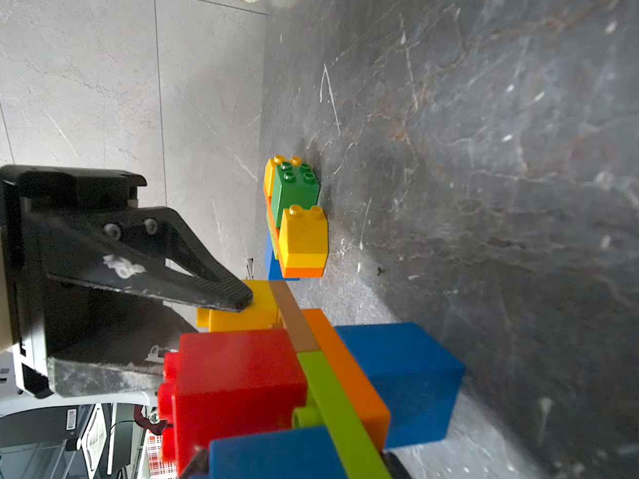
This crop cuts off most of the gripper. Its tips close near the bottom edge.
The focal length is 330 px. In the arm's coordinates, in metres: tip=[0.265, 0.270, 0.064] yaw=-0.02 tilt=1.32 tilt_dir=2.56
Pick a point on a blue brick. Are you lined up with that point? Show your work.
Blue brick: at (414, 374)
Where the gripper would land if it went straight down: (470, 445)
Error right in the picture ≈ -0.002 m
Error up in the picture ≈ 0.023 m
Picture right, in the arm's axes = (cos(yaw), sin(yaw)) = (cos(-0.02), sin(-0.02)) = (1.000, -0.020)
Picture up, in the arm's axes = (-sin(yaw), cos(yaw)) = (0.020, 1.000)
Move = error right × picture right + error up × picture up = -0.002 × (1.000, -0.020) + 0.023 × (0.020, 1.000) = (-0.002, 0.023) m
Goal = tip + move = (0.265, 0.270) + (-0.002, 0.023) = (0.263, 0.293) m
Length of the move = √((-0.002)² + 0.023²) = 0.023 m
Lined up (within 0.02 m)? 0.023 ≥ 0.02, so no
